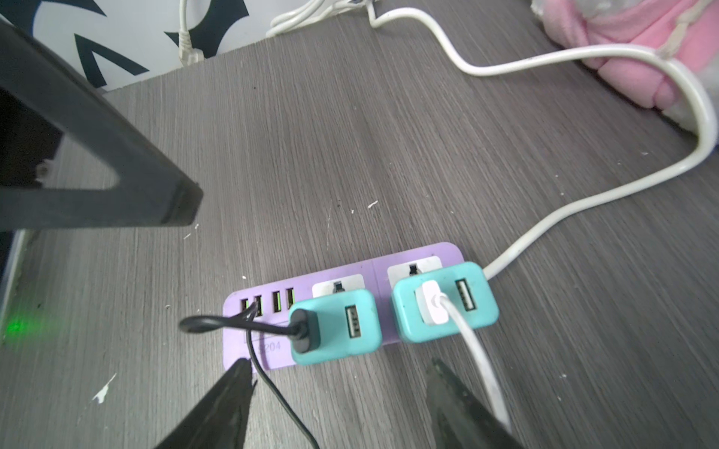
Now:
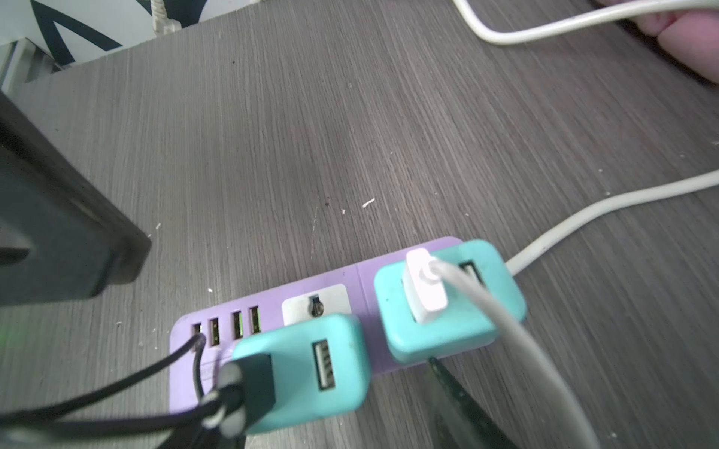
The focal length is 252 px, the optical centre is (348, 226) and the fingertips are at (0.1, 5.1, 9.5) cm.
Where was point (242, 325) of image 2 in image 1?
[280, 302]
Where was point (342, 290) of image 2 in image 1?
[360, 278]
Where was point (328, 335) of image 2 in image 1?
[356, 302]
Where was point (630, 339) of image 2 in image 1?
[577, 305]
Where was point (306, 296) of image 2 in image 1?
[331, 282]
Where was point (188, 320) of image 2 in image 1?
[238, 296]
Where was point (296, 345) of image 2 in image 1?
[334, 307]
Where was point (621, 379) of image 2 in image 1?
[570, 334]
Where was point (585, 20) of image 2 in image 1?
[543, 58]
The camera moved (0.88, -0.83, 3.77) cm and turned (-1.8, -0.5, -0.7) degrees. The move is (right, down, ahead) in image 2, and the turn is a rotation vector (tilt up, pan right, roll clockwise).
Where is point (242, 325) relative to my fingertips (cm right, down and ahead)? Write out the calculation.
Match in image 1: (280, 302)
Lens distortion: small
Corrected for the turn = (280, 302) rotated by (1.8, 0.5, 0.7) degrees = (282, 292)
Disparity in x = 282 - 242 = 40 px
Pixels from centre = 282 - 348 = -66 px
Depth = (focal length × move right - pixels from centre × move ahead) / disparity = (252 × 0.88 - (-66) × 3.77) / 40 = (221.76 - (-248.82)) / 40 = 470.58 / 40 = 11.8 cm
Right of the camera ≈ -4.9 cm
Down from the camera ≈ 4.4 cm
Offset = (right, down, depth) - fingertips = (-4.9, 4.4, 11.8) - (0.1, 5.1, 9.5) = (-5.0, -0.7, 2.3) cm
Is that point where the fingertips would close? no
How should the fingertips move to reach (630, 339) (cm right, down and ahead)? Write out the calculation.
Match in image 1: (577, 305)
Lens distortion: small
Corrected for the turn = (577, 305) rotated by (1.8, 0.5, 0.7) degrees = (578, 300)
Disparity in x = 578 - 630 = -52 px
Pixels from centre = 578 - 348 = 230 px
Depth = (focal length × move right - pixels from centre × move ahead) / disparity = (252 × 0.88 - 230 × 3.77) / (-52) = (221.76 - 867.1) / (-52) = -645.34 / (-52) = 12.4 cm
Right of the camera ≈ 14.0 cm
Down from the camera ≈ 5.2 cm
Offset = (right, down, depth) - fingertips = (14.0, 5.2, 12.4) - (0.1, 5.1, 9.5) = (13.9, 0.1, 2.9) cm
Is that point where the fingertips would close? no
